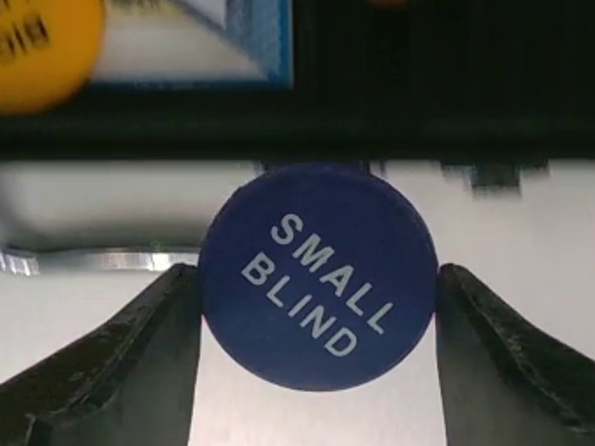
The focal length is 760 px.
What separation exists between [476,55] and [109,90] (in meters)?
0.10

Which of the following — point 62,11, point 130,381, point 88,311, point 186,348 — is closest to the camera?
point 130,381

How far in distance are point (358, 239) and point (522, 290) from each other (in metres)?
0.11

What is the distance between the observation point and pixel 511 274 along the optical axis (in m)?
0.23

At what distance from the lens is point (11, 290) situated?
0.24 m

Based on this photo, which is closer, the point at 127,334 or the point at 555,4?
the point at 127,334

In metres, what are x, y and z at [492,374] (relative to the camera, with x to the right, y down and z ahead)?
(0.025, 0.020, 0.098)

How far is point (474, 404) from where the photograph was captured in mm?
109

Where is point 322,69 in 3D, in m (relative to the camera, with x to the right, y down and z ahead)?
(0.007, -0.041, 0.201)

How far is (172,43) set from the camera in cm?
19.7

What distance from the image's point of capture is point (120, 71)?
200 millimetres

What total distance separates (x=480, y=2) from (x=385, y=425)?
0.441ft

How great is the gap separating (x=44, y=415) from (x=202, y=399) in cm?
17.2

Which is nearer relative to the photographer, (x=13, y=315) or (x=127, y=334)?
(x=127, y=334)

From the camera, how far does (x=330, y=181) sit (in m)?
0.14

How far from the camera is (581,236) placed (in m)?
0.23

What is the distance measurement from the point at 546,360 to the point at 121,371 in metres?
0.05

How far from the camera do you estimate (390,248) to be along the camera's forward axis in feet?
0.46

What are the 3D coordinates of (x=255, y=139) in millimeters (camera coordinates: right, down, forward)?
(-11, -22, 201)

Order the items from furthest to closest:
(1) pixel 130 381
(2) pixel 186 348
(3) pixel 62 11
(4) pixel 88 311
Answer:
1. (4) pixel 88 311
2. (3) pixel 62 11
3. (2) pixel 186 348
4. (1) pixel 130 381

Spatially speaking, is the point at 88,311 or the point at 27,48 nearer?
the point at 27,48

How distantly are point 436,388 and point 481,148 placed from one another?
0.08m

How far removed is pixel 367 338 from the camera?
0.484 feet
